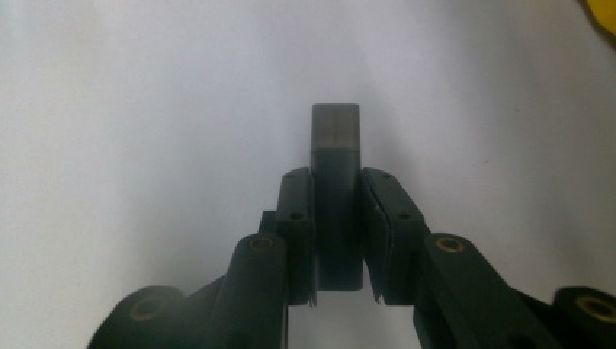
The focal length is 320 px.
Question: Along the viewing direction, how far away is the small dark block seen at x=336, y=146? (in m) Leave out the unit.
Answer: 0.091

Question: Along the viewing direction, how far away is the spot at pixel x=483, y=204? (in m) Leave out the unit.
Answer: 0.131

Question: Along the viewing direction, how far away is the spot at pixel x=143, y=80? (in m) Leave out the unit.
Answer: 0.154

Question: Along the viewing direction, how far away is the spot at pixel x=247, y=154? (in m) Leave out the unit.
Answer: 0.143

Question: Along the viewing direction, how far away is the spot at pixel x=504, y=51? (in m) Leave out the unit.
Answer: 0.142

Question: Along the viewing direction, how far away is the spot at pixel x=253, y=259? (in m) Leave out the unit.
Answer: 0.063

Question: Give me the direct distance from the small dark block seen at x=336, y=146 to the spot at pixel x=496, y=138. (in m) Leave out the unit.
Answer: 0.085

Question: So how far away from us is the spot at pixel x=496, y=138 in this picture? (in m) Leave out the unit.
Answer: 0.135

